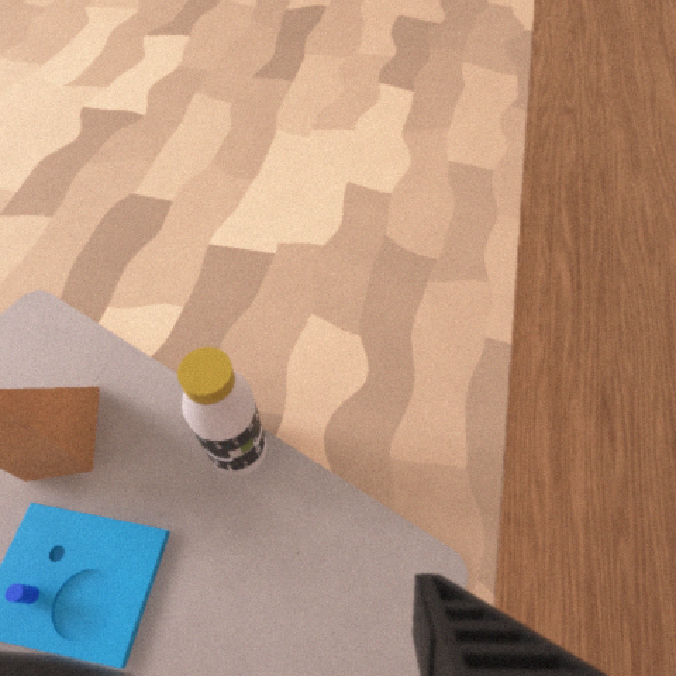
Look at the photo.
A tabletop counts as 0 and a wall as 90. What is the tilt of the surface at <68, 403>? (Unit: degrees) 90°
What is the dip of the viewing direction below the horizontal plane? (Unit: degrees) 59°
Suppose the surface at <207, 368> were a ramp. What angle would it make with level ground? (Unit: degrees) 0°
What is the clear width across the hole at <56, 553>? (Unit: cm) 1 cm
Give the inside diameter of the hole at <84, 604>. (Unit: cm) 4 cm
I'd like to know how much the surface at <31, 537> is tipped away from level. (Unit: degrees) 0°
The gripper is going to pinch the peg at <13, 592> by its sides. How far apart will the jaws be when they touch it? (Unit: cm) 1 cm
